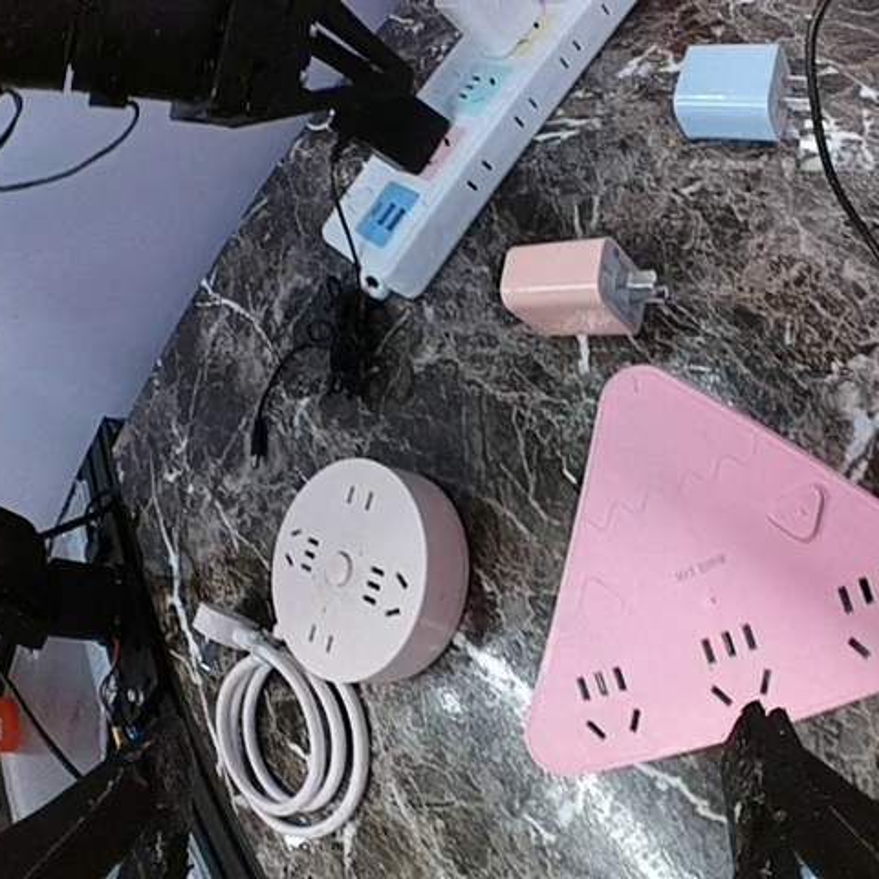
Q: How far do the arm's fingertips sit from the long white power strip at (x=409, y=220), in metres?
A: 0.27
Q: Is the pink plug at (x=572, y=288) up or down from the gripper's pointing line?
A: up
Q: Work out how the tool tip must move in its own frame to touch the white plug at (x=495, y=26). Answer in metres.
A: right: 0.02; up: 0.16; forward: 0.28
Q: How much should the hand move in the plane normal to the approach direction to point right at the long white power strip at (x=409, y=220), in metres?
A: left: 0.02; up: 0.06
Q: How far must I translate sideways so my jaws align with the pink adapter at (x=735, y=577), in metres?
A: right: 0.08
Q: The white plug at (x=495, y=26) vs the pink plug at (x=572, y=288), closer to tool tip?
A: pink plug
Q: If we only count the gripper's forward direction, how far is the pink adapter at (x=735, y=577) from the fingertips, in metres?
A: 0.07
